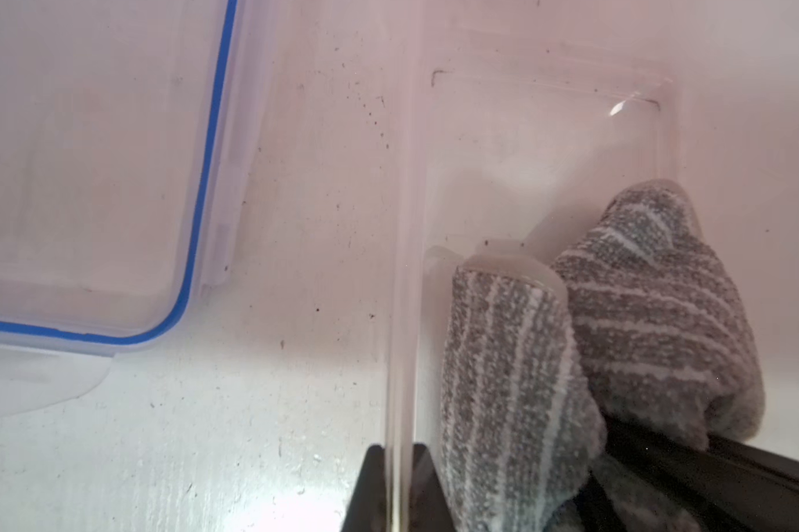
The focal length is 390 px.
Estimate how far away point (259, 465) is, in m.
0.15
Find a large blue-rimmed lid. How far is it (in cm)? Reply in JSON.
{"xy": [31, 34], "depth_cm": 13.9}
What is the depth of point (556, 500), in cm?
11.5
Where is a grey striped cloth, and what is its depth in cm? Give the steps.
Position in the image: (650, 310)
Endpoints: (442, 426), (758, 369)
Size in pixels = √((758 - 442)² + (426 - 369)²) = 321 px
True size ≈ 10.2 cm
Depth = focal length · true size / size in pixels = 390 · 10.2 / 321 = 12.4 cm
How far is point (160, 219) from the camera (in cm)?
14.4
